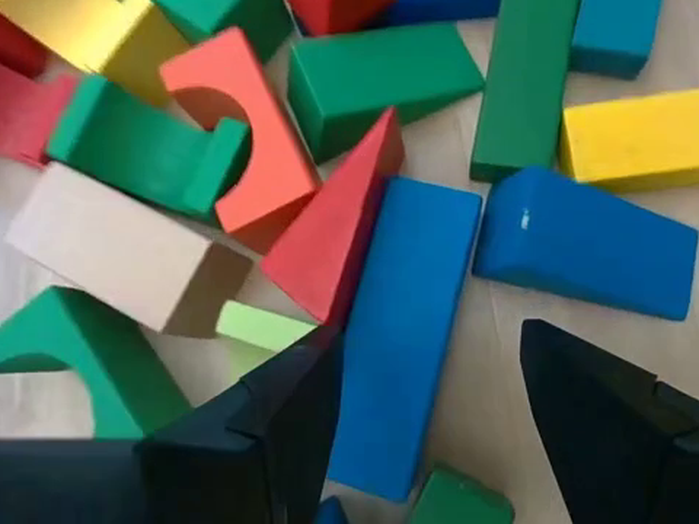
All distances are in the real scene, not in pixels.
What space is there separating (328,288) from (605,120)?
9.6 centimetres

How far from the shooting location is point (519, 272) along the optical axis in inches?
5.07

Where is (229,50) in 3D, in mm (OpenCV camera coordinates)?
(-36, -64, 147)

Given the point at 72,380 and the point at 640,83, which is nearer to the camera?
the point at 640,83

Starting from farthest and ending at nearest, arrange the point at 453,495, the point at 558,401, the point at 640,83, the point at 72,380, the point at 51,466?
the point at 72,380, the point at 640,83, the point at 453,495, the point at 558,401, the point at 51,466

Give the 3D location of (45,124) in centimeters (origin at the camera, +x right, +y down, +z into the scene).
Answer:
(-11.0, -5.0, 18.1)

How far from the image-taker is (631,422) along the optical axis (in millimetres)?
61

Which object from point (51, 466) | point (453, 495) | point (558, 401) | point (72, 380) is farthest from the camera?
point (72, 380)

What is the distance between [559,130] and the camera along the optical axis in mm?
141

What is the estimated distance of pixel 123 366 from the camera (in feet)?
0.467

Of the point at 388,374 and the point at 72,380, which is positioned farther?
the point at 72,380

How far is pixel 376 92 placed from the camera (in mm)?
150

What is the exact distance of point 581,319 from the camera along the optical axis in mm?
138

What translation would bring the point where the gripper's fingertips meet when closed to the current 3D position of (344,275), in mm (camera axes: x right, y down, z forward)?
(-21, -16, 21)

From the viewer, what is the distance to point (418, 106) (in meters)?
0.156

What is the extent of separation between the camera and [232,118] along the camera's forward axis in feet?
0.469

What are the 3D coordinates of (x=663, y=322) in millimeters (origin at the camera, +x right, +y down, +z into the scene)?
(94, 18, 133)

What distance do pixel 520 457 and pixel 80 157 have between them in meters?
0.163

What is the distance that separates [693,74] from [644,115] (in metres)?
0.035

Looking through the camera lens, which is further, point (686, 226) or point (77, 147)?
point (77, 147)

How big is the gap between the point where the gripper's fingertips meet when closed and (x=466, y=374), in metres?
0.040

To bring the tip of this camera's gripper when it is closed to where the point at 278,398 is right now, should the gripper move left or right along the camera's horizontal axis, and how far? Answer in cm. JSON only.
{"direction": "left", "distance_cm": 3.0}

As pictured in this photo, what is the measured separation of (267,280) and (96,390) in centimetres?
5.7

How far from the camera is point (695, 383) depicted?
0.127m

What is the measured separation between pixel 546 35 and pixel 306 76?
0.251ft

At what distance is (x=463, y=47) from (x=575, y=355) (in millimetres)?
122

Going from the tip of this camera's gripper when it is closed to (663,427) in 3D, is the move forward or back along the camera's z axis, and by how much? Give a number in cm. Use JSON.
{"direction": "back", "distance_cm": 5.2}
